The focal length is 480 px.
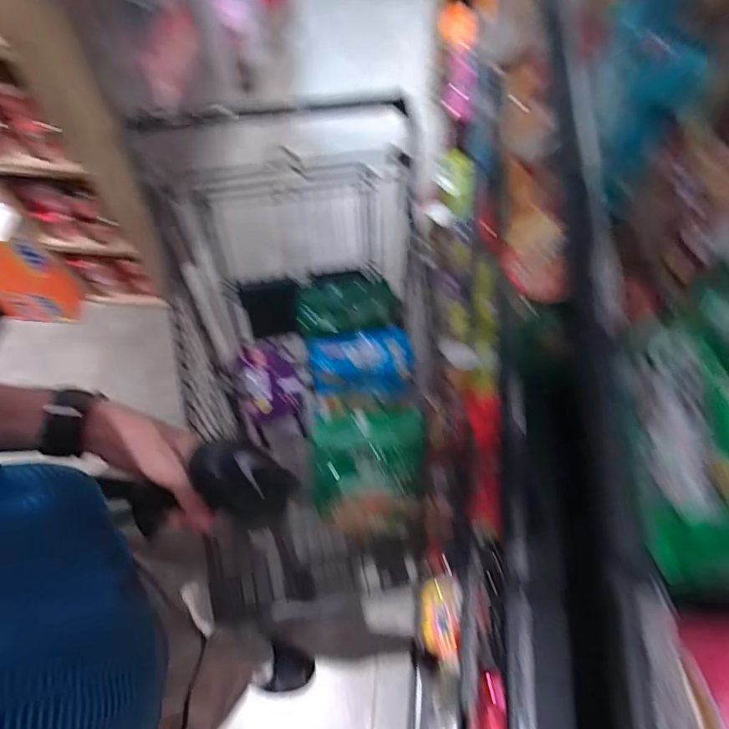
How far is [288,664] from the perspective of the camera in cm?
120.8

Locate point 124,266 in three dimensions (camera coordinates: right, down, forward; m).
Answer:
(-0.756, -0.310, 1.502)

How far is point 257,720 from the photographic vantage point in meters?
1.184

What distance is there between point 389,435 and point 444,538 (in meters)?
0.481

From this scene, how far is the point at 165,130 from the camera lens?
0.830 metres

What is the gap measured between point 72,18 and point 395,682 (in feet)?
6.148

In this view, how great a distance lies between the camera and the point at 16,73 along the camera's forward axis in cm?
96.8

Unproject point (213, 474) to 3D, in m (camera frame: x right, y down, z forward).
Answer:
(-0.136, 0.099, 0.428)

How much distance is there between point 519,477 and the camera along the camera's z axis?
70.6cm

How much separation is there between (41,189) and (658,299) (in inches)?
56.68

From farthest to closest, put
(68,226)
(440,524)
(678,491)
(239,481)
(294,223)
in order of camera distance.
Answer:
(294,223), (68,226), (440,524), (239,481), (678,491)

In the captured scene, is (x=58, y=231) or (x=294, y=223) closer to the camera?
(x=58, y=231)

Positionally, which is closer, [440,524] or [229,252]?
[440,524]

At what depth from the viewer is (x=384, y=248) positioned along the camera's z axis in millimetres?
1681

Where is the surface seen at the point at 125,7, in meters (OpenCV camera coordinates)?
(-0.616, -0.923, 1.229)

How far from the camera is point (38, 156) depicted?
1152 millimetres

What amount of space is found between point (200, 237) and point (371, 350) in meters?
0.816

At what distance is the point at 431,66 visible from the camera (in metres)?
2.077

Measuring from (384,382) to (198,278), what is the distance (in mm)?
925

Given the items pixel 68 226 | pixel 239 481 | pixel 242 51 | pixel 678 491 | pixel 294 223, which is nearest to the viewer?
pixel 678 491

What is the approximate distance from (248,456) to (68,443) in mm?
164

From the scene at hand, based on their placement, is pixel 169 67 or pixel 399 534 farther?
pixel 169 67

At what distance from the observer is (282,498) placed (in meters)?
0.416
